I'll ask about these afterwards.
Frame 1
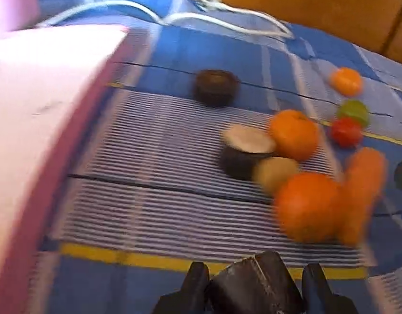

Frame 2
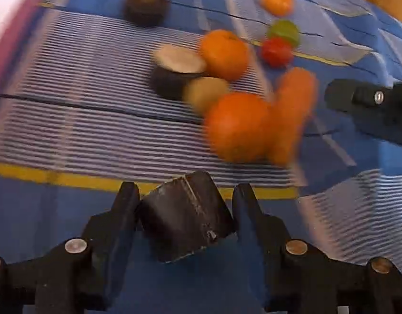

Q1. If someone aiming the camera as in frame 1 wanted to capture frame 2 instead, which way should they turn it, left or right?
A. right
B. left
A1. A. right

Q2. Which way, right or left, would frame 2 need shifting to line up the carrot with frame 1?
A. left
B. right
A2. B. right

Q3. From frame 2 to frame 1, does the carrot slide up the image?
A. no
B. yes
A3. A. no

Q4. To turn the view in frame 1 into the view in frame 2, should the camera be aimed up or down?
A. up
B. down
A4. B. down

